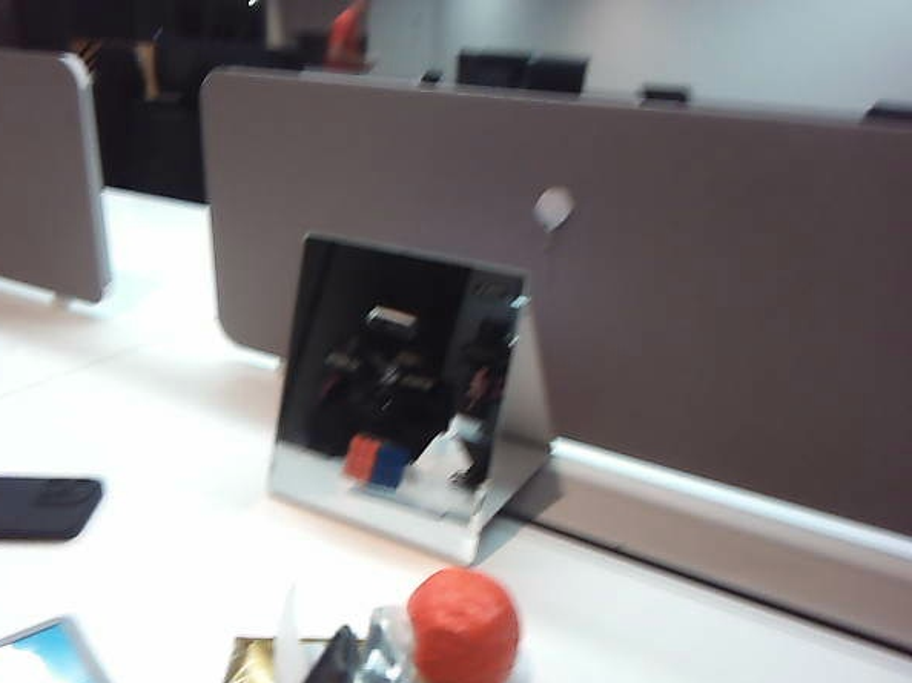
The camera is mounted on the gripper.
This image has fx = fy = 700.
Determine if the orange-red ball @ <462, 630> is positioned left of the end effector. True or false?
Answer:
false
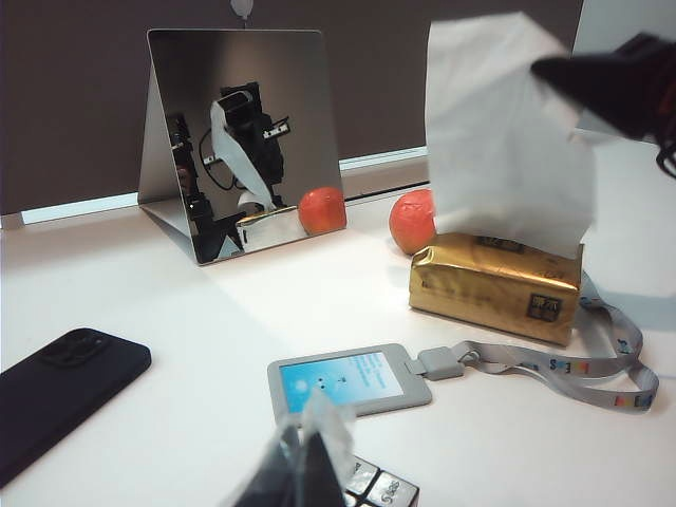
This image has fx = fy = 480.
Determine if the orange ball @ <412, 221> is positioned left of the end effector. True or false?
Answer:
false
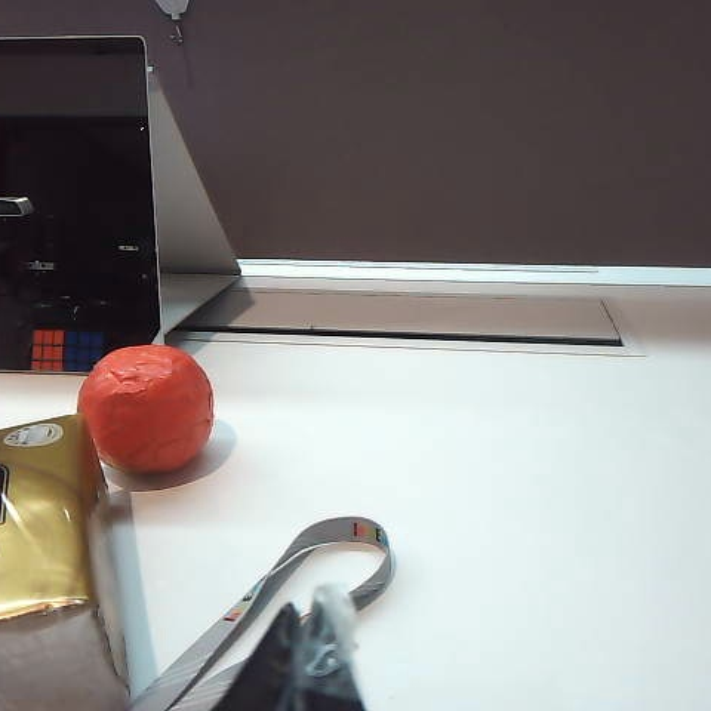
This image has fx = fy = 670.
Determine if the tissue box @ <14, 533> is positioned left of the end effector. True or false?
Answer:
true
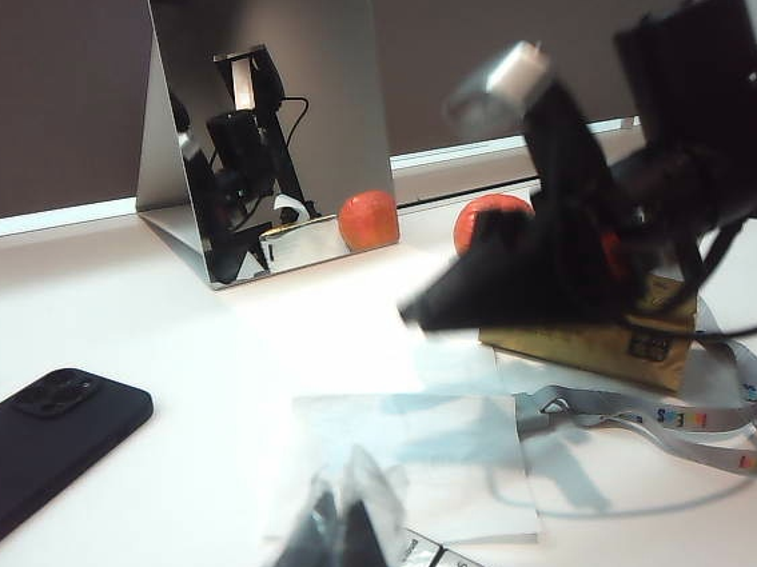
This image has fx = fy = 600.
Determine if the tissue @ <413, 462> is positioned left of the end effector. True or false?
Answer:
false
